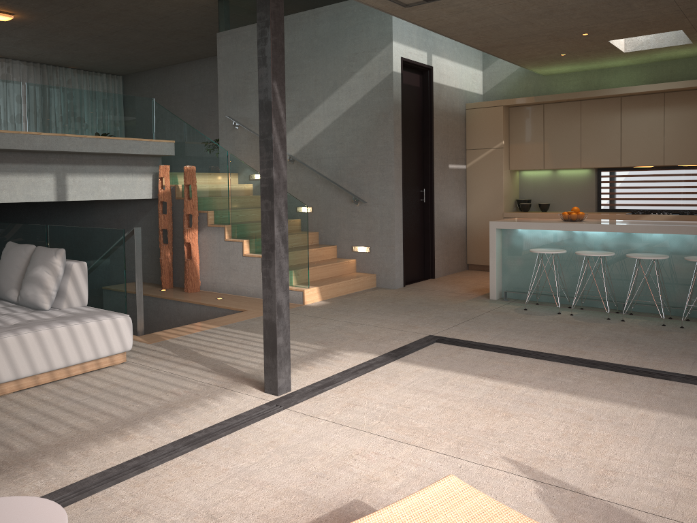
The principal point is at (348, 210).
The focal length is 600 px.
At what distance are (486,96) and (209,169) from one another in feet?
15.2

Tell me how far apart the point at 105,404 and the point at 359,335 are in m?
2.28

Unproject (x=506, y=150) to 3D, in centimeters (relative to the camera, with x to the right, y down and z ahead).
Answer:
(235, -91, 898)

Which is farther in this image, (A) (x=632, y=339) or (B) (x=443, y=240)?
(B) (x=443, y=240)

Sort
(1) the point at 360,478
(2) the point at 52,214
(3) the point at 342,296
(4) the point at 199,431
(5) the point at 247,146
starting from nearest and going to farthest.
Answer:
(1) the point at 360,478
(4) the point at 199,431
(3) the point at 342,296
(5) the point at 247,146
(2) the point at 52,214

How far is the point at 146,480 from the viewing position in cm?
278

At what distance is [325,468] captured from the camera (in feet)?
9.42

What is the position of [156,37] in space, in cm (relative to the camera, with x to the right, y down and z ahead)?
(-376, -340, 1177)

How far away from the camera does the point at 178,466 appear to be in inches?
115

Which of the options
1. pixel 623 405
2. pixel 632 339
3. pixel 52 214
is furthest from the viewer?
pixel 52 214

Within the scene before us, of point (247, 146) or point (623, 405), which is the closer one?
point (623, 405)

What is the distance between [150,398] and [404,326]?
8.42 feet

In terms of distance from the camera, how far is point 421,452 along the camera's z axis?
3029 mm

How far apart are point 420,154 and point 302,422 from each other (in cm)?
552

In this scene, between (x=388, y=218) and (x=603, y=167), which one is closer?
(x=388, y=218)

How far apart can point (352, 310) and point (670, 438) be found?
3.65 m

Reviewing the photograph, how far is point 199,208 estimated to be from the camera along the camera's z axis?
794 centimetres

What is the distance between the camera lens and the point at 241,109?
30.4 feet

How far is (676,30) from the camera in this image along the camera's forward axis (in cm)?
719

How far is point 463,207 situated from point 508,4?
4.18m

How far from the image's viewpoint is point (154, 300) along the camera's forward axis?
7559mm

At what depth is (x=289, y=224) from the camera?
6.97 meters

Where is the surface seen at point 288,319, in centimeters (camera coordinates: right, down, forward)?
(-39, 70, 388)
